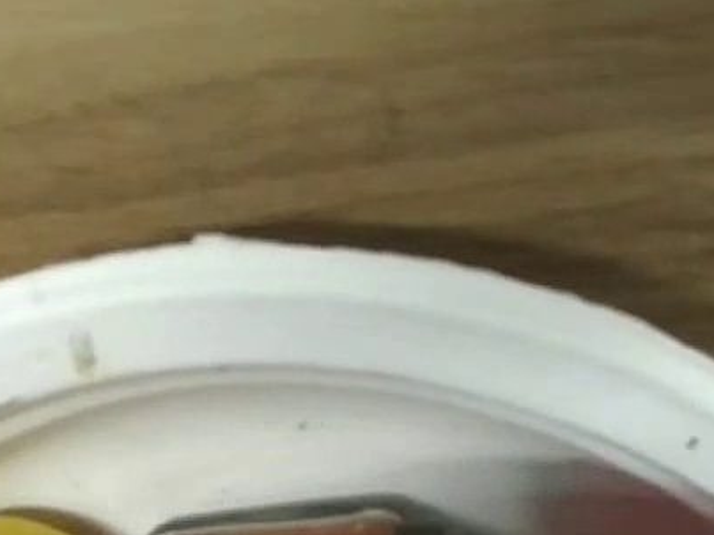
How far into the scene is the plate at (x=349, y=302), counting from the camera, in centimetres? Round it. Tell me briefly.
15 centimeters, roughly.
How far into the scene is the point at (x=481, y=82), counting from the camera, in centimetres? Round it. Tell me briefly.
16 centimeters, roughly.
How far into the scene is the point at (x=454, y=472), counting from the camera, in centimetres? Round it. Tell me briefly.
18 centimeters, roughly.
